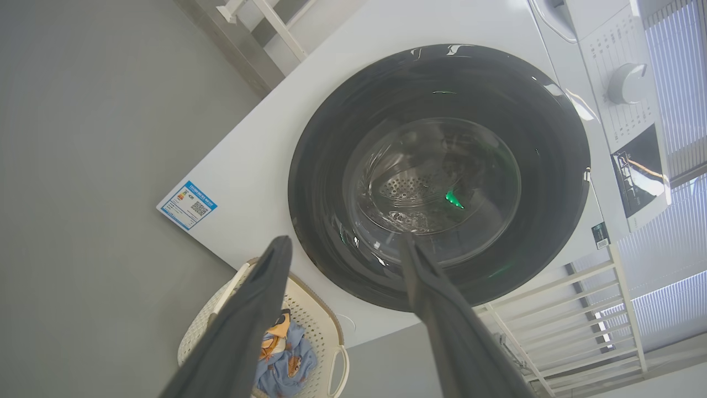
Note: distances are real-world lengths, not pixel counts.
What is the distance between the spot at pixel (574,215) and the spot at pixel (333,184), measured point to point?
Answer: Around 390mm.
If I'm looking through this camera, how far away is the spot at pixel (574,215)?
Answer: Around 432mm.
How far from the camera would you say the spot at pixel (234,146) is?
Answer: Around 443mm.
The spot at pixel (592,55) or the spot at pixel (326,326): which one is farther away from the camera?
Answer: The spot at pixel (326,326).
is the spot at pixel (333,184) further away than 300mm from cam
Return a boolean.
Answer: True
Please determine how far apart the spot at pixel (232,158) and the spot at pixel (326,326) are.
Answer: Around 409mm.
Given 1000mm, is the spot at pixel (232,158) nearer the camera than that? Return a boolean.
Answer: True
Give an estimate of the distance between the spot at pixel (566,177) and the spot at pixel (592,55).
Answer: Around 171mm.
